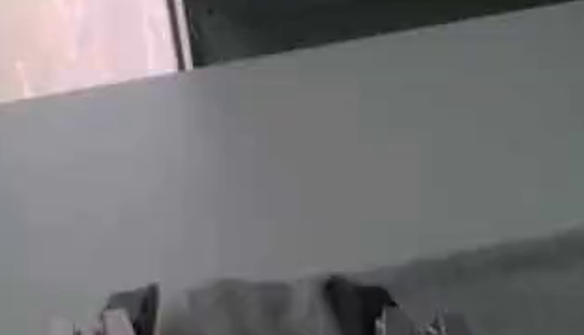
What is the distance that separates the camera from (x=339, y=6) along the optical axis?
1376mm

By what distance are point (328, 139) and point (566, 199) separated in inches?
4.40

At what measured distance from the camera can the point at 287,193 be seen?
287 millimetres

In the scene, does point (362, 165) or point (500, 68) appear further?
point (500, 68)

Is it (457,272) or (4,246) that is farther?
(4,246)

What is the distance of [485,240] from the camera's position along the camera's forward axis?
253mm

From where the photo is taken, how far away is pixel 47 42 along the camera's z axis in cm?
149.4

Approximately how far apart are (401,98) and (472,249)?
13.0 centimetres

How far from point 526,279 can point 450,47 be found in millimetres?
214

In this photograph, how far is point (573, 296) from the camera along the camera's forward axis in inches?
8.90

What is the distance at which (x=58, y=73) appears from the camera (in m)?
1.542

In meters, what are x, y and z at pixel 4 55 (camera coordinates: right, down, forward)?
(-0.734, -0.288, 1.489)

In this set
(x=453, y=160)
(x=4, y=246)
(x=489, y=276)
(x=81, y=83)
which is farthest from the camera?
(x=81, y=83)

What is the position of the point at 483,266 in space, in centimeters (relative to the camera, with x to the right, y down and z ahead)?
(7.0, 3.6, 24.1)

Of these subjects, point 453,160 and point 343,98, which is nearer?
point 453,160

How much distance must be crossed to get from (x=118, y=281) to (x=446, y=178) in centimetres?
15.2

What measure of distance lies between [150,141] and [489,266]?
185mm

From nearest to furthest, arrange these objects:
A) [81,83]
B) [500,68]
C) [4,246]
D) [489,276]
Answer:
[489,276], [4,246], [500,68], [81,83]

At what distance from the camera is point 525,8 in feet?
4.851

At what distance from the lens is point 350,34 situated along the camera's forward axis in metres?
1.407

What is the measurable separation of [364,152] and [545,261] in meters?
0.101

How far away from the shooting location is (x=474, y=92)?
35.8 cm

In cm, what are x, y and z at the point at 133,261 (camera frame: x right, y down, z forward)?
(-6.6, 3.9, 25.3)
